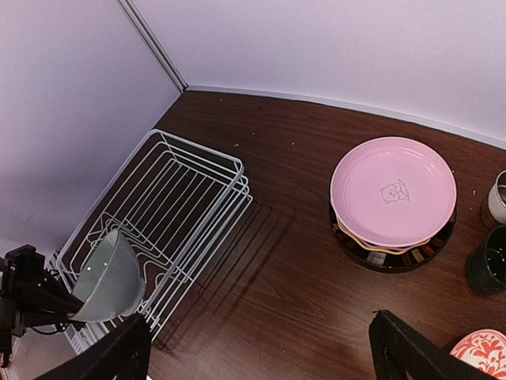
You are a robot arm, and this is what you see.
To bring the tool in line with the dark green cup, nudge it right.
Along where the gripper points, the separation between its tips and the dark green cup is 13.7 centimetres.
